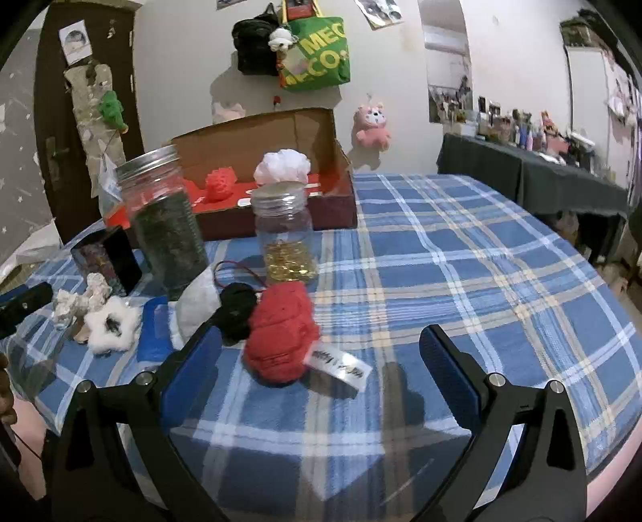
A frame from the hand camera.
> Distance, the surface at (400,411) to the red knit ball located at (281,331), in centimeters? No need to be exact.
7
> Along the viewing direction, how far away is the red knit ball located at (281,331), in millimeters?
122
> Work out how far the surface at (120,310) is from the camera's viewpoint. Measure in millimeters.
163
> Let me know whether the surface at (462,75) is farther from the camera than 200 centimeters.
No.
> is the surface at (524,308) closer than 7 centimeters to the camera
No.
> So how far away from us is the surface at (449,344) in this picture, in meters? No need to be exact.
0.08
